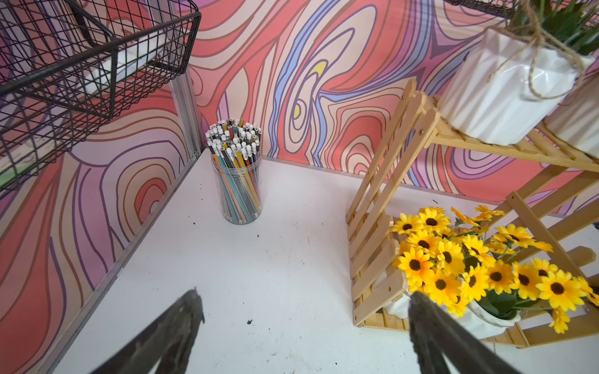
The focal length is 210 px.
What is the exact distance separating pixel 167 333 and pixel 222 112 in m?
0.529

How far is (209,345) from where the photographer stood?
0.303 metres

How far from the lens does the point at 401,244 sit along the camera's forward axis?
25.3cm

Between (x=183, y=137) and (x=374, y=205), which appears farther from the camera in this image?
(x=183, y=137)

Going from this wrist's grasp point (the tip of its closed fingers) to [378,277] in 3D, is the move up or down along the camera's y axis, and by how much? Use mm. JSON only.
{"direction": "down", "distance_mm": 74}

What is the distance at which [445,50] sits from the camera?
1.333ft

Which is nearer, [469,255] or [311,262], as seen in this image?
[469,255]

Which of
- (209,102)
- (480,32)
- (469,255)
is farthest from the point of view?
(209,102)

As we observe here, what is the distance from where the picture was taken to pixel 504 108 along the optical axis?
7.70 inches

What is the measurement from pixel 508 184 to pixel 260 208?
0.685m

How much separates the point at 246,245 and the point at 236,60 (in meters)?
0.365

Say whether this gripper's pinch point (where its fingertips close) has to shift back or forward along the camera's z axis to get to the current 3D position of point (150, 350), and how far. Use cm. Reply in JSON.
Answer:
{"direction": "back", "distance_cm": 2.7}

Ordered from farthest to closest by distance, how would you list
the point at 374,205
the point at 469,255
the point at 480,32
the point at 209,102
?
the point at 209,102, the point at 480,32, the point at 374,205, the point at 469,255

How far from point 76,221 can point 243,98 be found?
36.9 centimetres

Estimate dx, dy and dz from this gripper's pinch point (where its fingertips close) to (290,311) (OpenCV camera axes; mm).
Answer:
(-16, 145, 249)

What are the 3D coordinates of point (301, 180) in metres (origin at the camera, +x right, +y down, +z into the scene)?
(0.001, -0.009, 0.546)

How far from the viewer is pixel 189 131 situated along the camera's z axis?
546 millimetres

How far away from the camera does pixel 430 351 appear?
2.97 inches

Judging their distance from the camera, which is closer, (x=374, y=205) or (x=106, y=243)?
(x=374, y=205)

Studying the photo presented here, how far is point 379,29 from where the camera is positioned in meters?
0.394

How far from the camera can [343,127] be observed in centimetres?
52.9

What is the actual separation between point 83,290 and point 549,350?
0.792m

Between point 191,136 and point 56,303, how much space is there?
38.1 cm

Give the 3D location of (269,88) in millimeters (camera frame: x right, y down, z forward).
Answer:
(-73, -206, 483)

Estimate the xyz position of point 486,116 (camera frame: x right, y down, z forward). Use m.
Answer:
(0.183, -0.062, 0.206)

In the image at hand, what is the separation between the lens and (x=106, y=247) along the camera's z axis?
37.5 cm

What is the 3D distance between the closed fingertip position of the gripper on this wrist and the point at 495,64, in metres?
0.251
